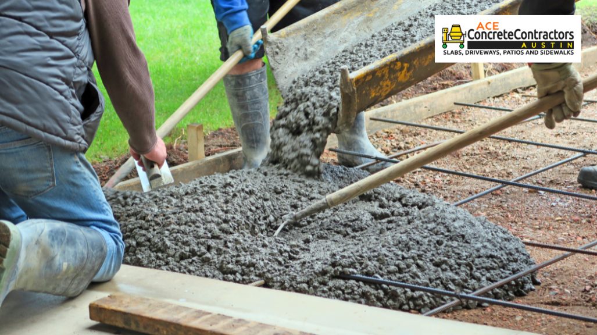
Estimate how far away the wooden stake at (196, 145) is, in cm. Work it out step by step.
Edges: (194, 123), (196, 160)
Physical size: about 20.6 cm
Apparent size = sqrt((196 - 194)^2 + (160 - 123)^2) = 37 px
Focal length: about 1340 px
Distance from the camera = focal length * physical size / apparent size = 1340 * 20.6 / 37 = 746.1 cm
